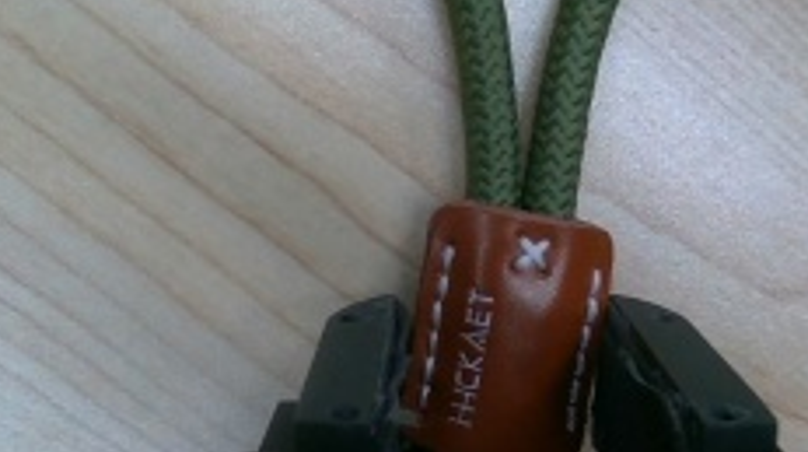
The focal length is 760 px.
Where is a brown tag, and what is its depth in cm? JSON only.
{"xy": [515, 275], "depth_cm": 8.0}
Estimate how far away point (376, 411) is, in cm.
7.1
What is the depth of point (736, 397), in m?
0.072
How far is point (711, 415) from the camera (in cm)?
7.0
